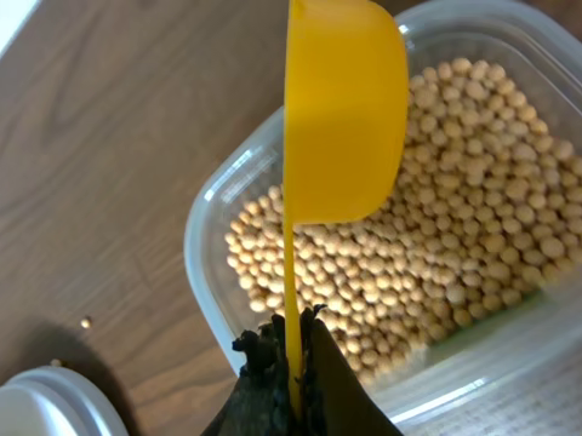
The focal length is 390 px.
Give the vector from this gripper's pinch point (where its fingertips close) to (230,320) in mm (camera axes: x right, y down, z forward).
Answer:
(-23, 8, 68)

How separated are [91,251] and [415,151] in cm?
24.7

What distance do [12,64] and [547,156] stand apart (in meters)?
0.411

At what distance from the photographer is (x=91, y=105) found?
0.982 feet

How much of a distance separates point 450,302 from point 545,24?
0.099 meters

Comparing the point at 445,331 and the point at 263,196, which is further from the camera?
the point at 263,196

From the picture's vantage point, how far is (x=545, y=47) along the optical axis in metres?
0.121

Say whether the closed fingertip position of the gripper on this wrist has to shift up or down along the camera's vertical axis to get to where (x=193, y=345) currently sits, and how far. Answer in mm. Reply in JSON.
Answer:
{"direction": "down", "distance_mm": 48}

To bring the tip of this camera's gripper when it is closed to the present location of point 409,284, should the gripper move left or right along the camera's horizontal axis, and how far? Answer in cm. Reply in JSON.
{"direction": "right", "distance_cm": 5.0}

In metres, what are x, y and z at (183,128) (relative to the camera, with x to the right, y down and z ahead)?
(-0.072, -0.060, 0.263)

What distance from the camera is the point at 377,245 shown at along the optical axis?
0.166m

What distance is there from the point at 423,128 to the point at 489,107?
2.4 centimetres

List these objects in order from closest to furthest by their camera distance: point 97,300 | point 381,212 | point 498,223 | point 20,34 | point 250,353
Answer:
point 250,353
point 498,223
point 381,212
point 97,300
point 20,34

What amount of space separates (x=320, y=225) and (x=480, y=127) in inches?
2.89

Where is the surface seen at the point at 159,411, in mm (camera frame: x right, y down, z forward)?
(-88, 130, 262)

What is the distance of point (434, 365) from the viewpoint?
0.141 metres

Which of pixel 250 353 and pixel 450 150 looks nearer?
pixel 250 353

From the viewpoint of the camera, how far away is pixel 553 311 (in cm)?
12.1

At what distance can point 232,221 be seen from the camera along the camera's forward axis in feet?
0.582

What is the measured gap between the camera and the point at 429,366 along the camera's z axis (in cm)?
14.2

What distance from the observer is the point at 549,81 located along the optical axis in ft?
0.418

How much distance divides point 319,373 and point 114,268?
0.252 m

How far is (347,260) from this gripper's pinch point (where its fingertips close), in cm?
7.9

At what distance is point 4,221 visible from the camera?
33.7cm

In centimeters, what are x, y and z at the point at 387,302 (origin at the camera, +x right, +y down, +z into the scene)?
(4.0, 3.5, 16.3)

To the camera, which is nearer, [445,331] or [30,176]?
[445,331]

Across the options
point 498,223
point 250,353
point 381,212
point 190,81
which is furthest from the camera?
point 190,81
